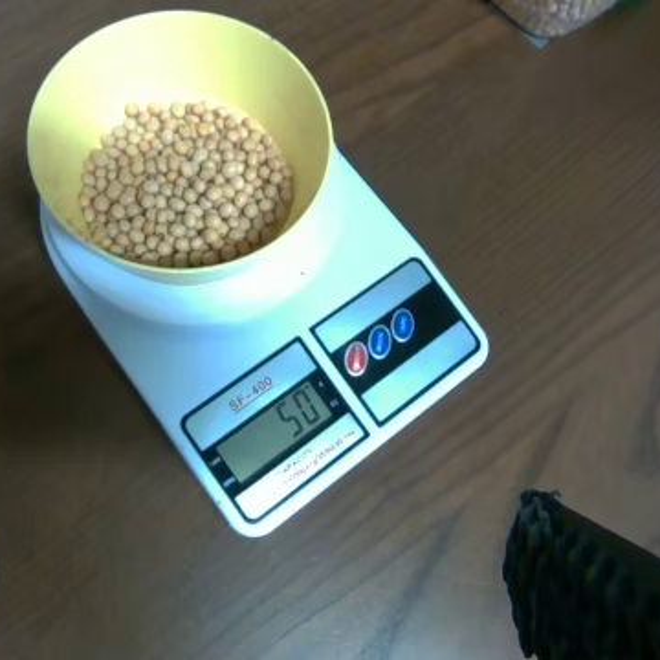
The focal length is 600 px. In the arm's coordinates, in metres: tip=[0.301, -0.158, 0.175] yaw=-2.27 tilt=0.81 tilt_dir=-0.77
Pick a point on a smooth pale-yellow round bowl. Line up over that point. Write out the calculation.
Smooth pale-yellow round bowl: pixel (165, 57)
Going straight down, the gripper lands at: (212, 547)
Offset right in the picture ≈ -0.029 m
Offset up in the picture ≈ 0.203 m
Picture right, in the arm's axes = (cos(yaw), sin(yaw)) = (cos(-2.27), sin(-2.27)) = (-0.644, -0.765)
Picture up, in the arm's axes = (-sin(yaw), cos(yaw)) = (0.765, -0.644)
Move = offset right × picture right + offset up × picture up = -0.029 × (-0.644, -0.765) + 0.203 × (0.765, -0.644) = (0.174, -0.109) m
New position = tip + move = (0.301, -0.158) + (0.174, -0.109) = (0.475, -0.267) m
Distance to move = √(0.174² + (-0.109)²) = 0.205 m
Lined up before moving (within 0.02 m)? 0.205 ≥ 0.02, so no
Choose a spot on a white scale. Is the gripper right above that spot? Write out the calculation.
White scale: pixel (288, 360)
Going straight down, the gripper lands at: (212, 547)
Offset right in the picture ≈ 0.032 m
Offset up in the picture ≈ 0.080 m
Picture right, in the arm's axes = (cos(yaw), sin(yaw)) = (cos(-2.27), sin(-2.27)) = (-0.644, -0.765)
Picture up, in the arm's axes = (-sin(yaw), cos(yaw)) = (0.765, -0.644)
Move = offset right × picture right + offset up × picture up = 0.032 × (-0.644, -0.765) + 0.080 × (0.765, -0.644) = (0.041, -0.076) m
New position = tip + move = (0.301, -0.158) + (0.041, -0.076) = (0.342, -0.234) m
Distance to move = √(0.041² + (-0.076)²) = 0.086 m
Lined up (within 0.02 m)? 0.086 ≥ 0.02, so no
